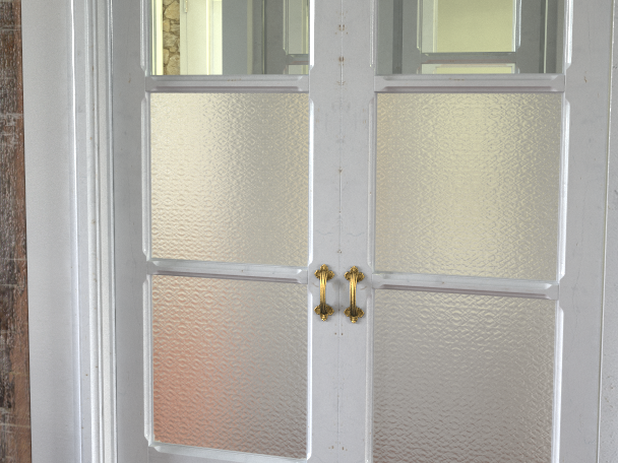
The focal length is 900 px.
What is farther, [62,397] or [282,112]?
[62,397]

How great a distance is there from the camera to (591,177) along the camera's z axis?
5.85 feet

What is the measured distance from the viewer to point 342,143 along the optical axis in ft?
6.16

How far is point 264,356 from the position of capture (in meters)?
2.01

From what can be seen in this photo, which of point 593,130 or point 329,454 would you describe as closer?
point 593,130

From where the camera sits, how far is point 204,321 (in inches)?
79.8

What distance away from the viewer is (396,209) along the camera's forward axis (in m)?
1.89

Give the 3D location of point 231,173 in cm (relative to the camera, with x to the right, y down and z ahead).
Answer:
(-17, -13, 196)

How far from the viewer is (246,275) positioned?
1970 mm

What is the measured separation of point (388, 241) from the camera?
1906 mm

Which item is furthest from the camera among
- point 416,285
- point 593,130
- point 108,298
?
point 108,298

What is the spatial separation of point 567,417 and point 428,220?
0.48 m

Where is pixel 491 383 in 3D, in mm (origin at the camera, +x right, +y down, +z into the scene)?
(372, 310, 1909)

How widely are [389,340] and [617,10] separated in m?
0.80

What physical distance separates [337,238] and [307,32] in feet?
1.43

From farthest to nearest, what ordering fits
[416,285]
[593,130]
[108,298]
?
1. [108,298]
2. [416,285]
3. [593,130]

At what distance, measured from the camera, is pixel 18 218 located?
6.63 ft

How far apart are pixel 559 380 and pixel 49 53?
4.19ft

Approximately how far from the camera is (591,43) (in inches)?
68.7

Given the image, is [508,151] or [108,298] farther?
[108,298]

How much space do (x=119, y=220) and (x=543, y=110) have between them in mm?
941

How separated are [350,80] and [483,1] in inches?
12.0

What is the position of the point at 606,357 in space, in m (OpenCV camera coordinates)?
(0.58, 0.24, 1.82)
